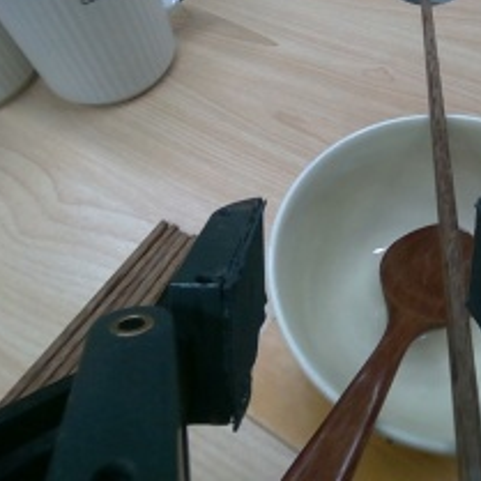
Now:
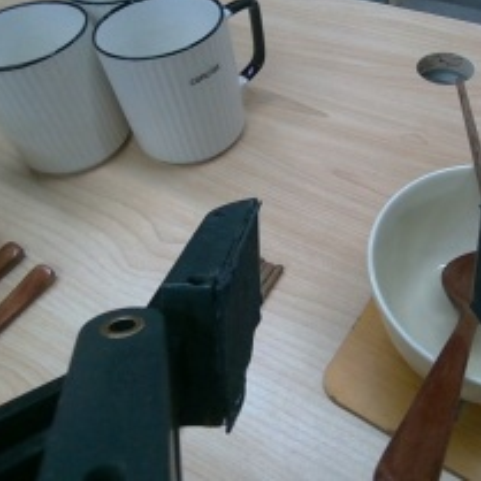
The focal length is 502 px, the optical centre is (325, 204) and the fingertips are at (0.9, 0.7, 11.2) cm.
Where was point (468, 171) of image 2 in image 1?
[423, 123]
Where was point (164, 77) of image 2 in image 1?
out of view
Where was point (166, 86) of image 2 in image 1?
[50, 4]
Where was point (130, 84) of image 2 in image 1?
[5, 1]
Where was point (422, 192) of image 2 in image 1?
[359, 150]
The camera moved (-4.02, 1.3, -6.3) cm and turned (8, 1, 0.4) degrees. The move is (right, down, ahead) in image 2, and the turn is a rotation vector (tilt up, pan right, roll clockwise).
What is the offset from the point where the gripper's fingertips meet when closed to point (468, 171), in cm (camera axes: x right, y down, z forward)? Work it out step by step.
In image 1: (423, 123)
Lens distortion: small
Corrected for the turn = (423, 123) rotated by (-8, -1, -0.4) degrees = (412, 193)
Parallax in x = 412 - 468 = -56 px
Pixels from centre = 412 - 325 = 87 px
Depth = (focal length * move right - pixels from centre * move ahead) / parallax = (502 * (-4.02) - 87 * (-6.3)) / (-56) = (-2018.04 - (-548.1)) / (-56) = -1469.94 / (-56) = 26.2 cm
Right of the camera = (x - centre x) * depth / focal length = (468 - 325) * 26.2 / 502 = 7.5 cm
Down from the camera = (y - centre y) * depth / focal length = (171 - 204) * 26.2 / 502 = -1.7 cm
From the fingertips = (right, down, depth) - fingertips = (7.5, -1.7, 26.2) - (0.9, 0.7, 11.2) = (6.6, -2.4, 15.0) cm
Between the fingers? no
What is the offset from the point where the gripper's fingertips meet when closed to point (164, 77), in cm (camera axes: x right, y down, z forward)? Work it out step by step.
In image 1: out of view, so can't triangulate
Estimated depth: about 31.2 cm
Right of the camera = (x - centre x) * depth / focal length = (164 - 325) * 31.2 / 502 = -10.0 cm
Down from the camera = (y - centre y) * depth / focal length = (77 - 204) * 31.2 / 502 = -7.9 cm
From the fingertips = (right, down, depth) - fingertips = (-10.0, -7.9, 31.2) - (0.9, 0.7, 11.2) = (-10.9, -8.6, 20.0) cm
Between the fingers? no
